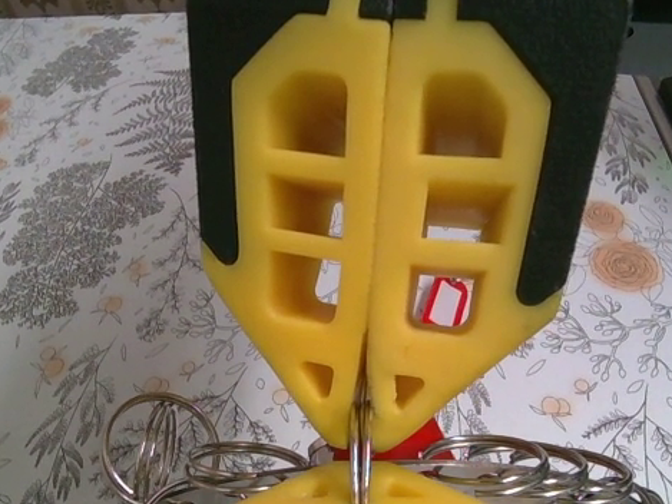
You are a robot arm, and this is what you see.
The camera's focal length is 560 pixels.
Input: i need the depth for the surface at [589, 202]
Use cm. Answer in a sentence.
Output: The estimated depth of the surface at [589, 202] from the camera is 35.8 cm.
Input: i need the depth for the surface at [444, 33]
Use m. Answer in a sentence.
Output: The z-distance from the camera to the surface at [444, 33] is 0.065 m.
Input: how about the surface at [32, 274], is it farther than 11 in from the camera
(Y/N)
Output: Y
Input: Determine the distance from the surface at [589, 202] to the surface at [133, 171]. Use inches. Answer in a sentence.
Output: The surface at [589, 202] and the surface at [133, 171] sit about 12.7 in from each other.
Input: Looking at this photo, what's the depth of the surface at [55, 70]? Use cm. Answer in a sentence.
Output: The z-distance from the camera to the surface at [55, 70] is 54.0 cm.
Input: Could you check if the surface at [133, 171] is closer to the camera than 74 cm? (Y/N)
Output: Y
